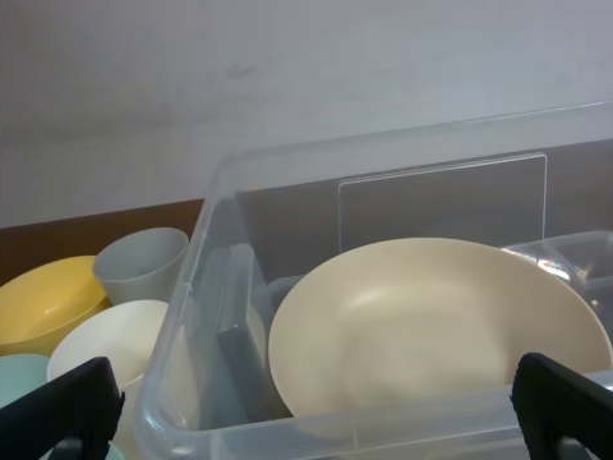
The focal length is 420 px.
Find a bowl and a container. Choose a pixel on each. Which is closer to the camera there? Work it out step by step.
Bowl: pixel (411, 321), depth ≈ 30.4 cm
Container: pixel (551, 184), depth ≈ 37.7 cm
Compare the depths: 30.4 < 37.7
Closer: bowl
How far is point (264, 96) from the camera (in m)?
0.56
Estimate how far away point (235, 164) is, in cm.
33.2
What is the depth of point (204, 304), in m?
0.22
